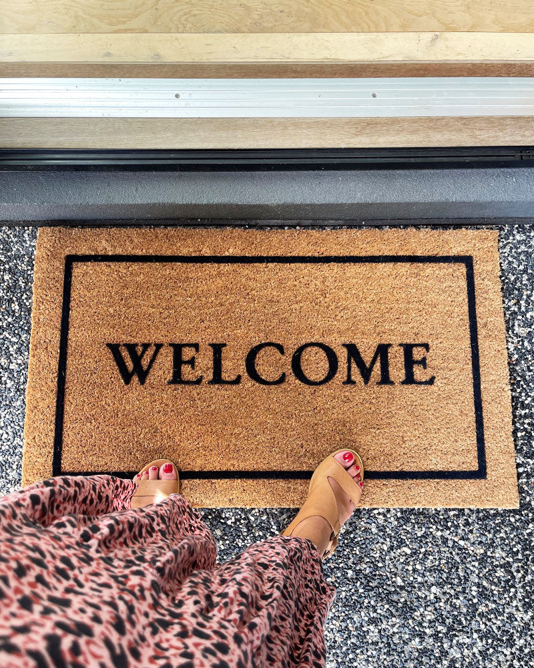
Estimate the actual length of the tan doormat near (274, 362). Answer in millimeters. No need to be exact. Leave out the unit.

874

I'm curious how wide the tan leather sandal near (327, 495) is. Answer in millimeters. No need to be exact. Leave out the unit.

88

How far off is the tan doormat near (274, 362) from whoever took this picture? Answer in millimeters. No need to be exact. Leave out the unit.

1032

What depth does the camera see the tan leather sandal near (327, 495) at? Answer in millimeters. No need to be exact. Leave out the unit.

967

